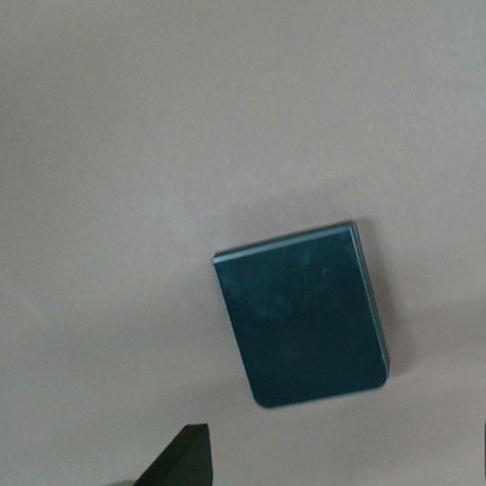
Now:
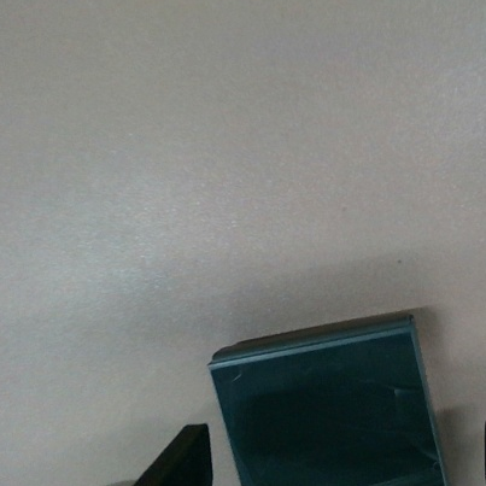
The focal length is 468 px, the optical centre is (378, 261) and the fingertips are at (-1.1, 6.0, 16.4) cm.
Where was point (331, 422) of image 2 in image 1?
[299, 297]
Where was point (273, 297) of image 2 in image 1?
[256, 214]
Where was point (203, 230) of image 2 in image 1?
[205, 168]
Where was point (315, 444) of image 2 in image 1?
[289, 314]
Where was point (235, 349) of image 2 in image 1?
[231, 250]
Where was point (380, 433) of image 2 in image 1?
[333, 303]
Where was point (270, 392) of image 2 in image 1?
[256, 277]
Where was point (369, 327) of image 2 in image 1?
[323, 228]
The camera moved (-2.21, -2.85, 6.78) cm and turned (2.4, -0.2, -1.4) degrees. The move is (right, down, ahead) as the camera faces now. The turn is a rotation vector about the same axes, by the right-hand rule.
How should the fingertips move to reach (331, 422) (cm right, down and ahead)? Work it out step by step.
Same point in image 1: (299, 297)
Lens distortion: small
With the camera's turn undone = (299, 297) rotated by (-2.4, 0.2, 1.4) degrees = (299, 315)
Shift in y = 315 − 422 = -107 px
Pixels from centre = 315 − 261 = 54 px
Depth = (focal length × move down − pixels from centre × move ahead) ÷ shift = (468 × (-2.85) − 54 × 6.78) ÷ (-107) = (-1333.8 − 366.12) ÷ (-107) = -1699.92 ÷ (-107) = 15.9 cm
Right of the camera = (x − centre x) × depth ÷ focal length = (331 − 378) × 15.9 ÷ 468 = -1.6 cm
Down from the camera = (y − centre y) × depth ÷ focal length = (422 − 261) × 15.9 ÷ 468 = 5.5 cm
From the fingertips = (right, down, depth) − fingertips = (-1.6, 5.5, 15.9) − (-1.1, 6.0, 16.4) = (-0.5, -0.5, -0.5) cm
Between the fingers? yes
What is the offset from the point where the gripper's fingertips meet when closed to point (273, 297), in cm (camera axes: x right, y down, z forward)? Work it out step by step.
Same point in image 1: (256, 214)
Lens distortion: small
With the camera's turn undone = (256, 214) rotated by (-2.4, 0.2, 1.4) degrees = (259, 231)
Shift in y = 231 − 297 = -66 px
Pixels from centre = 231 − 261 = -30 px
Depth = (focal length × move down − pixels from centre × move ahead) ÷ shift = (468 × (-2.85) − (-30) × 6.78) ÷ (-66) = (-1333.8 − (-203.4)) ÷ (-66) = -1130.4 ÷ (-66) = 17.1 cm
Right of the camera = (x − centre x) × depth ÷ focal length = (273 − 378) × 17.1 ÷ 468 = -3.8 cm
Down from the camera = (y − centre y) × depth ÷ focal length = (297 − 261) × 17.1 ÷ 468 = 1.3 cm
From the fingertips = (right, down, depth) − fingertips = (-3.8, 1.3, 17.1) − (-1.1, 6.0, 16.4) = (-2.7, -4.7, 0.7) cm
Between the fingers? no
